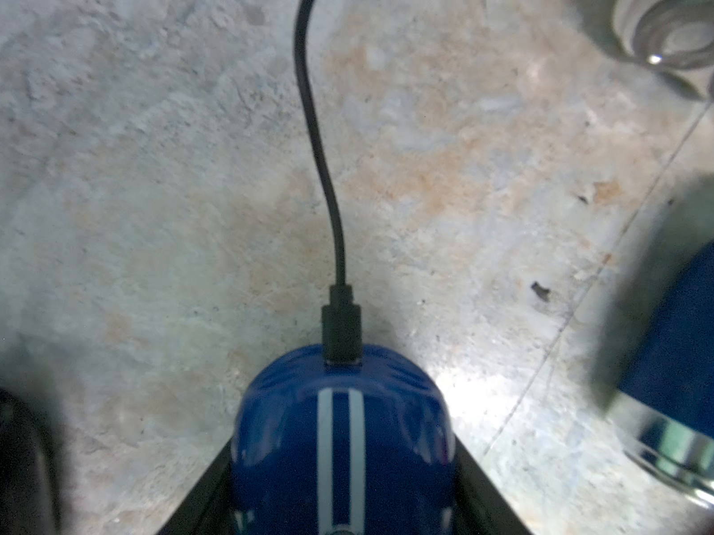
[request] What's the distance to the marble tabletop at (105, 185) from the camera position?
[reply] roughly 8.4 cm
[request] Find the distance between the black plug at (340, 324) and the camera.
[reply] roughly 7.4 cm
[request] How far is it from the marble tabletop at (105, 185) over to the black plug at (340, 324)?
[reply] roughly 7.9 cm
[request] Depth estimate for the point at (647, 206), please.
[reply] roughly 9.5 cm
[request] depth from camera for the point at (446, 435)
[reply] roughly 6.8 cm
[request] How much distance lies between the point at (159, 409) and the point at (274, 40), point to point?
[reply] roughly 11.0 cm
